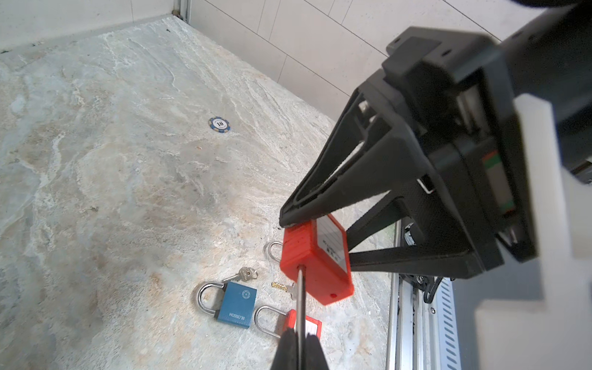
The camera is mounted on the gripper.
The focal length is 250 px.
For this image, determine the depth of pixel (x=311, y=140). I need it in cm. 58.5 cm
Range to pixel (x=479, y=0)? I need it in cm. 52.5 cm
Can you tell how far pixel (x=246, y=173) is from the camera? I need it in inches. 17.4 in
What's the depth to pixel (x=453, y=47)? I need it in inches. 3.3 in
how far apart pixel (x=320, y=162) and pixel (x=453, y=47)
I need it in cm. 7.2 cm
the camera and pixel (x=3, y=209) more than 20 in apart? no
